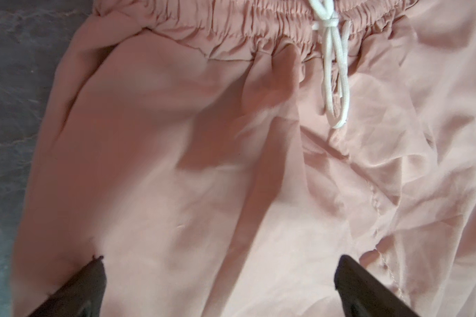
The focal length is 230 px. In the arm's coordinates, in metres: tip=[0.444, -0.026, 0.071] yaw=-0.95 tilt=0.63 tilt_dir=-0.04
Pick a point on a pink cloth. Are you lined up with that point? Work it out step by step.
Pink cloth: at (203, 185)
Spot straight below the gripper: (193, 241)
Error right in the image ~ 0.008 m
Error up in the image ~ 0.026 m
Image right, in the arm's axes = (cos(yaw), sin(yaw)) = (cos(-0.95), sin(-0.95)) = (0.582, -0.813)
Image up, in the arm's axes = (-sin(yaw), cos(yaw)) = (0.813, 0.582)
Move = error right * image right + error up * image up = 0.008 * (0.582, -0.813) + 0.026 * (0.813, 0.582) = (0.026, 0.009) m
Goal = tip + move = (0.444, -0.026) + (0.026, 0.009) = (0.470, -0.017) m
Distance to move = sqrt(0.026**2 + 0.009**2) = 0.028 m
Lined up (within 0.02 m)? 0.028 >= 0.02, so no
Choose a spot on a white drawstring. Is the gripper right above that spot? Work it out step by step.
White drawstring: at (323, 8)
Spot straight below the gripper: (193, 241)
Error right in the image ~ 0.086 m
Error up in the image ~ 0.131 m
Image right, in the arm's axes = (cos(yaw), sin(yaw)) = (cos(-0.95), sin(-0.95)) = (0.582, -0.813)
Image up, in the arm's axes = (-sin(yaw), cos(yaw)) = (0.813, 0.582)
Move = error right * image right + error up * image up = 0.086 * (0.582, -0.813) + 0.131 * (0.813, 0.582) = (0.157, 0.006) m
Goal = tip + move = (0.444, -0.026) + (0.157, 0.006) = (0.601, -0.020) m
Distance to move = sqrt(0.157**2 + 0.006**2) = 0.157 m
Lined up (within 0.02 m)? 0.157 >= 0.02, so no
